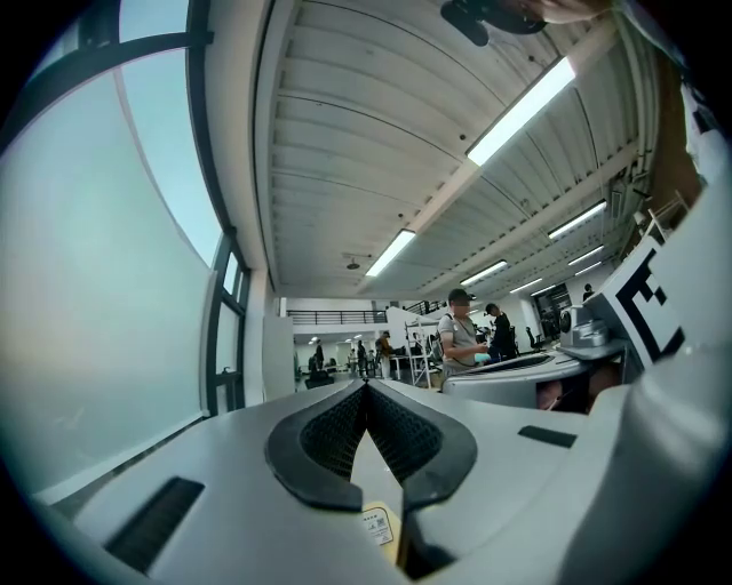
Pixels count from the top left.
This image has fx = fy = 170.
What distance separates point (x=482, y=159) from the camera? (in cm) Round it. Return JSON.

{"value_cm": 104}

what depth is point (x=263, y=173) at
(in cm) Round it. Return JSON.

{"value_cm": 117}

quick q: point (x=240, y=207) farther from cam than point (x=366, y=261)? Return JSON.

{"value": false}

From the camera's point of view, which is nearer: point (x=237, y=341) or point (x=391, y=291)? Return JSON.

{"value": "point (x=237, y=341)"}

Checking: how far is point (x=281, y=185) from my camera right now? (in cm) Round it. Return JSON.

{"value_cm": 150}

